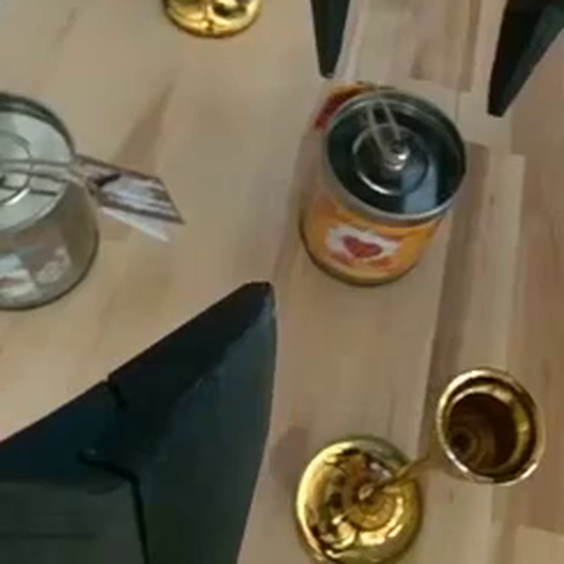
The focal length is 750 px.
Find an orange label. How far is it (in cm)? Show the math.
Location: (364, 249)
Edges: (301, 225), (419, 256)
Apparent size = sqrt((419 - 301)**2 + (256 - 225)**2) = 122 px
True size ~ 6.8 cm
Distance from the camera = focal length * true size / apparent size = 750 * 6.8 / 122 = 41.8 cm
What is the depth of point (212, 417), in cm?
7.5
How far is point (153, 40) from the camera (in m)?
0.49
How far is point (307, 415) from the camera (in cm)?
39.3
